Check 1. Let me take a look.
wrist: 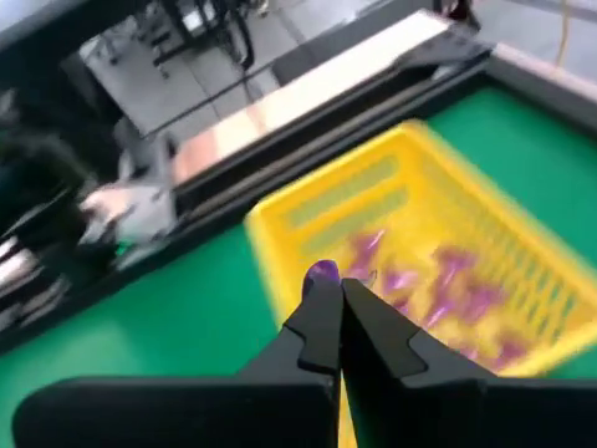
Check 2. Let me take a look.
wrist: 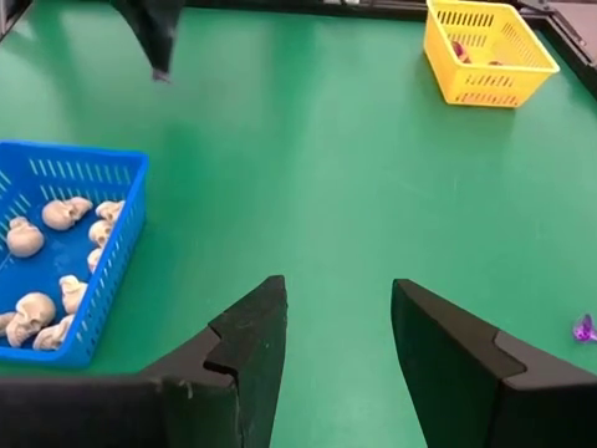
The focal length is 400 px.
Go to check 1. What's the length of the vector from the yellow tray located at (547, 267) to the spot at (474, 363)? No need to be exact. approximately 122 millimetres
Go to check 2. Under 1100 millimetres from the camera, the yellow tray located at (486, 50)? yes
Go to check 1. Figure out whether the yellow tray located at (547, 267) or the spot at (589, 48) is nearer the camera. the yellow tray located at (547, 267)
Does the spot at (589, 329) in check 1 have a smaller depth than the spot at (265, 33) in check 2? yes
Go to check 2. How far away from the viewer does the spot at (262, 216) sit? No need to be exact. approximately 338 millimetres
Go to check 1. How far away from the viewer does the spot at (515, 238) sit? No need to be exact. approximately 175 millimetres
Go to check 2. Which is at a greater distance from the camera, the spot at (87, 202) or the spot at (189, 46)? the spot at (189, 46)
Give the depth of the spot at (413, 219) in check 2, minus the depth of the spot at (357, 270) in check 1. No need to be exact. 99 millimetres
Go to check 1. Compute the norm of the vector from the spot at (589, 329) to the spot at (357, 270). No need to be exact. approximately 131 millimetres
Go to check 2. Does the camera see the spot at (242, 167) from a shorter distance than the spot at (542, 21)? yes
